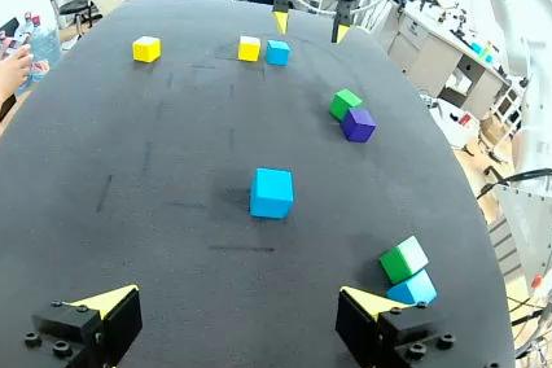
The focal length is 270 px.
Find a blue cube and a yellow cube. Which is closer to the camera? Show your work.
Blue cube: at (272, 188), depth ≈ 22.2 cm
Yellow cube: at (145, 48), depth ≈ 34.2 cm
Depths: 22.2 < 34.2
Closer to the camera: blue cube
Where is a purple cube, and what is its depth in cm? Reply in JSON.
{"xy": [359, 123], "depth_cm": 29.5}
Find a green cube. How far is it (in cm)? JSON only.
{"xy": [404, 259], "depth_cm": 20.1}
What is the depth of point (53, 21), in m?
1.434
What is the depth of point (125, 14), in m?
0.485
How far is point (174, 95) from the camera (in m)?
0.321
